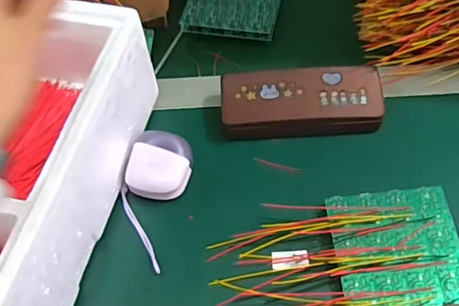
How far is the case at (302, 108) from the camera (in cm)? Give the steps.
Opposite edges: (220, 107), (383, 97)
True size ≈ 16.2 cm
Size in the image = √((383 − 220)² + (107 − 97)²) = 163 px
Focal length ≈ 470 px
Distance from the camera = focal length × true size / size in the image = 470 × 16.2 / 163 = 46.7 cm
